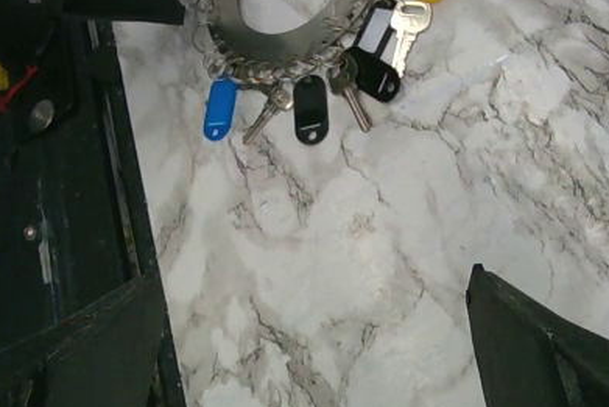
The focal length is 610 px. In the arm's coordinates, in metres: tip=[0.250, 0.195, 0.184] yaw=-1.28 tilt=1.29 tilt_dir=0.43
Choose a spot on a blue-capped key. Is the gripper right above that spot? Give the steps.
Blue-capped key: pixel (221, 97)
Where the gripper would land: (477, 367)
Offset right in the picture: about -0.157 m
Offset up in the picture: about 0.188 m
Picture right, in the arm's axes = (cos(yaw), sin(yaw)) = (cos(-1.28), sin(-1.28)) = (0.287, -0.958)
Picture up, in the arm's axes = (-sin(yaw), cos(yaw)) = (0.958, 0.287)
Move = offset right * picture right + offset up * picture up = -0.157 * (0.287, -0.958) + 0.188 * (0.958, 0.287) = (0.135, 0.204) m
Goal = tip + move = (0.250, 0.195) + (0.135, 0.204) = (0.385, 0.399) m
Distance to move = sqrt(0.135^2 + 0.204^2) = 0.245 m
Lined up (within 0.02 m)? 0.245 >= 0.02, so no
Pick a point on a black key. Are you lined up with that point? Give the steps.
Black key: pixel (309, 89)
Where the gripper would land: (477, 367)
Offset right in the picture: about -0.089 m
Offset up in the picture: about 0.175 m
Picture right, in the arm's axes = (cos(yaw), sin(yaw)) = (cos(-1.28), sin(-1.28)) = (0.287, -0.958)
Picture up, in the arm's axes = (-sin(yaw), cos(yaw)) = (0.958, 0.287)
Move = offset right * picture right + offset up * picture up = -0.089 * (0.287, -0.958) + 0.175 * (0.958, 0.287) = (0.142, 0.135) m
Goal = tip + move = (0.250, 0.195) + (0.142, 0.135) = (0.392, 0.330) m
Distance to move = sqrt(0.142^2 + 0.135^2) = 0.196 m
Lined up (within 0.02 m)? 0.196 >= 0.02, so no
